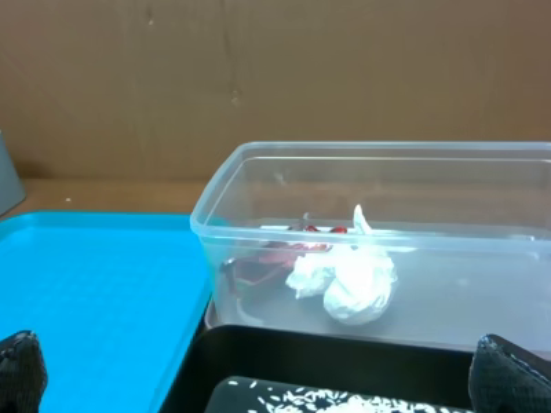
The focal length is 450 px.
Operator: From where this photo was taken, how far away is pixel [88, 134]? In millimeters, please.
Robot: approx. 659 millimeters
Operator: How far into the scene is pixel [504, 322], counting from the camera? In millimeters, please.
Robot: approx. 310 millimeters
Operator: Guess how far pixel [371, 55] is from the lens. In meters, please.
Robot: approx. 0.548 meters
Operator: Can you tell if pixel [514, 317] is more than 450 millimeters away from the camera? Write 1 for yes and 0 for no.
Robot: 0
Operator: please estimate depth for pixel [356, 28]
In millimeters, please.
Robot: approx. 536 millimeters
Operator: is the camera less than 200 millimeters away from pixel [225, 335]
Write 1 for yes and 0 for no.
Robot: 0
